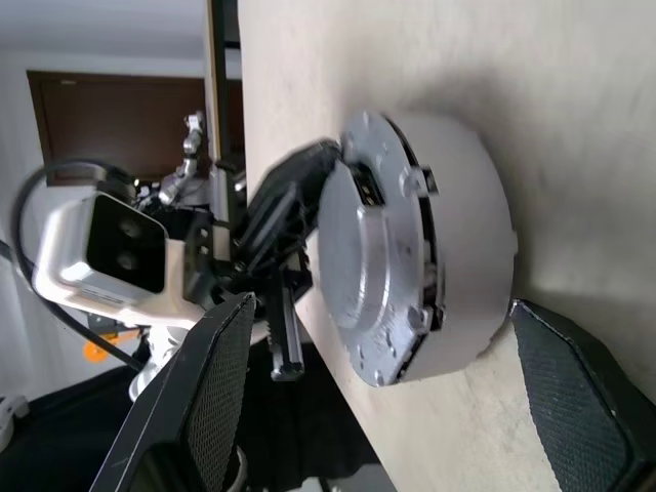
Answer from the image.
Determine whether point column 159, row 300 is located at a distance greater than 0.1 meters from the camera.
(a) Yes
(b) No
a
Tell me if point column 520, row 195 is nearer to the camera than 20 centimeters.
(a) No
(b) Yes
b
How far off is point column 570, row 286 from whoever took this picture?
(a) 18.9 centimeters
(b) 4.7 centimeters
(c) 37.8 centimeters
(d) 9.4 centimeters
d
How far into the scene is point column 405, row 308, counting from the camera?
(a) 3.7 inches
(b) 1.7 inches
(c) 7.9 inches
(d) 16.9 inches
a
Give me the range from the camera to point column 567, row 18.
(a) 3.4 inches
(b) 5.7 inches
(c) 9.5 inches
a
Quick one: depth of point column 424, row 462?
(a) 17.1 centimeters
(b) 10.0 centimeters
a
